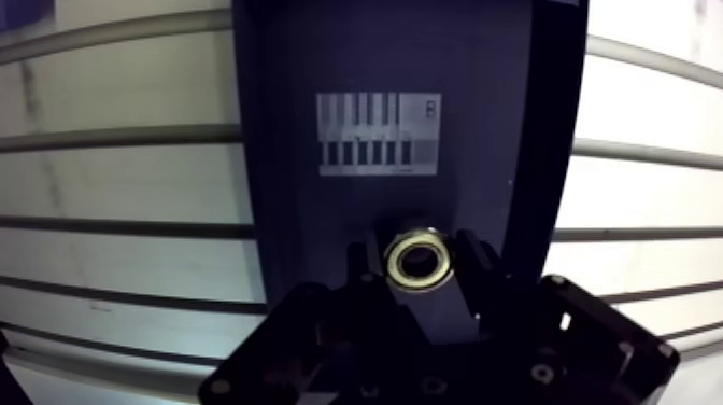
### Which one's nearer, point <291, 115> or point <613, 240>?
point <291, 115>

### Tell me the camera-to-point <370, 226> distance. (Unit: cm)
18.7

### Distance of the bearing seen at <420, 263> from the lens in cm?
18.0

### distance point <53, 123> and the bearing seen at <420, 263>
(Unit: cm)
19.3

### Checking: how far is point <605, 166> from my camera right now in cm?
18.1

